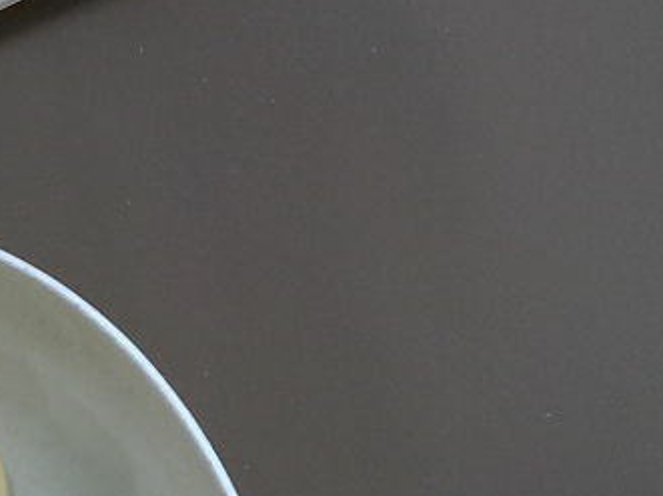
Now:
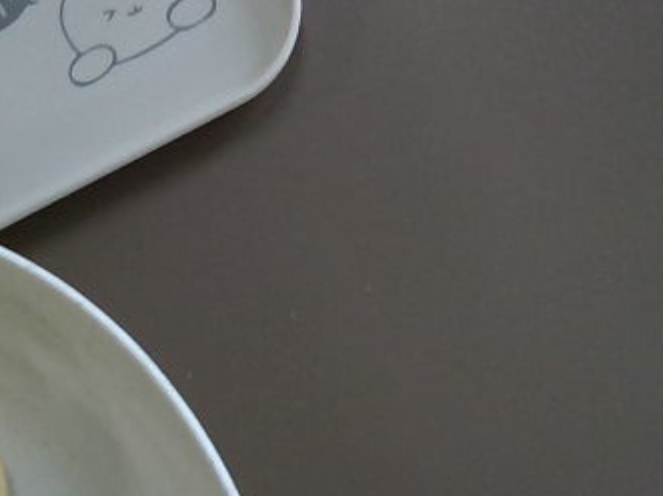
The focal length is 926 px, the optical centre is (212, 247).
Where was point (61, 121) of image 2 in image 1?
out of view
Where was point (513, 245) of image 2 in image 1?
out of view
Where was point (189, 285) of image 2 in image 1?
[281, 24]
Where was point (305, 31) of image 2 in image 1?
out of view
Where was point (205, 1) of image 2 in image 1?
out of view
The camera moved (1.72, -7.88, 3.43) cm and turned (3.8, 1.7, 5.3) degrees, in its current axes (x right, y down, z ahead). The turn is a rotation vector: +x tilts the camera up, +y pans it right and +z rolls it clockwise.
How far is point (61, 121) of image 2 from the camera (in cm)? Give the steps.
In image 1: out of view, so can't triangulate
Estimated depth ≈ 34.6 cm
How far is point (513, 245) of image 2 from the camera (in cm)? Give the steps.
In image 1: out of view, so can't triangulate
Estimated depth ≈ 30.8 cm
